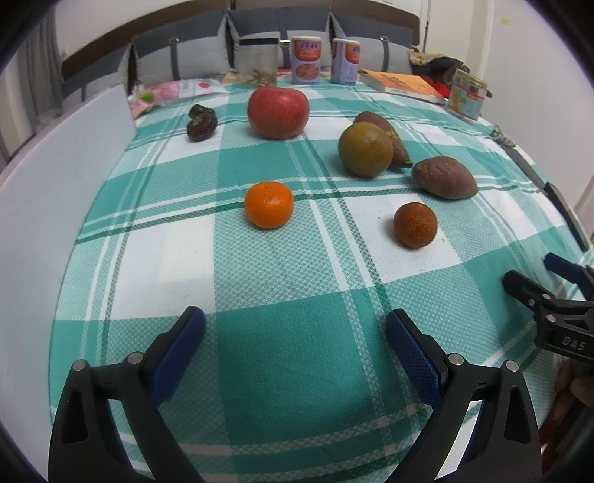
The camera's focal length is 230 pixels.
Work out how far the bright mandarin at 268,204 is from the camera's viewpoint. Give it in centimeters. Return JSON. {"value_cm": 13.8}
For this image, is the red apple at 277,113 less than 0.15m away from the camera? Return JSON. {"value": false}
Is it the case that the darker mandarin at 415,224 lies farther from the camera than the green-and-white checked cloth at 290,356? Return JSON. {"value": true}
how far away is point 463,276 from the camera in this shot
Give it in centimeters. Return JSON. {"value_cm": 12.7}
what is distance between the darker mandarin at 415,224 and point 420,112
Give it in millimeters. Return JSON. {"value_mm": 370}
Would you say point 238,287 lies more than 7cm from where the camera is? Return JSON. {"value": true}
